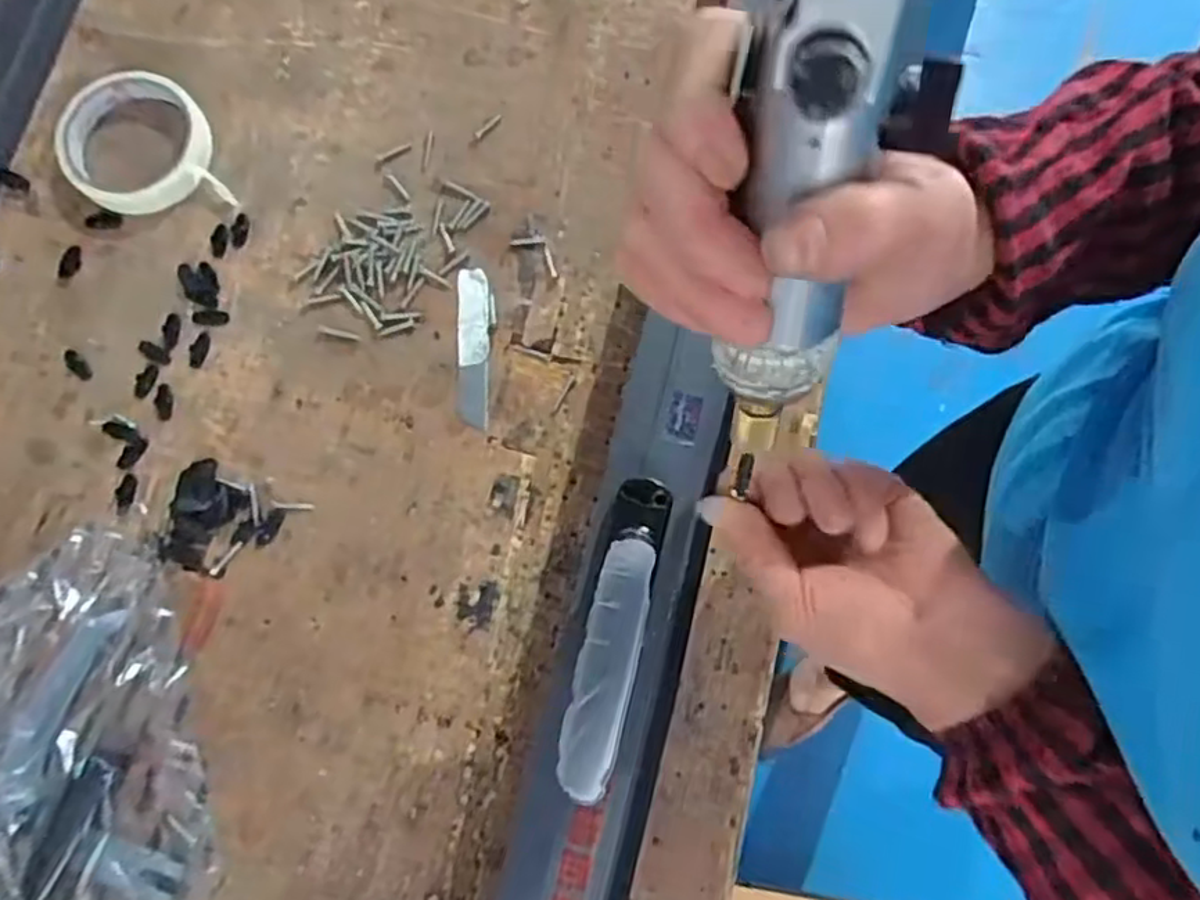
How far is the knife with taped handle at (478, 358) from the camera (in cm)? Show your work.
Edge pixels: (475, 267), (475, 427)
Physical span ≈ 10.2 cm
Span in pixels = 427 − 267 = 160 px
Focal length ≈ 800 px
Distance from the camera = focal length × physical span ÷ span in pixels = 800 × 10.2 ÷ 160 = 51.0 cm
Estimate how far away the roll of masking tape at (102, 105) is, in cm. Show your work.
Edge pixels: (53, 142), (214, 142)
Physical span ≈ 10.3 cm
Span in pixels = 214 − 53 = 161 px
Distance from the camera = focal length × physical span ÷ span in pixels = 800 × 10.3 ÷ 161 = 51.2 cm
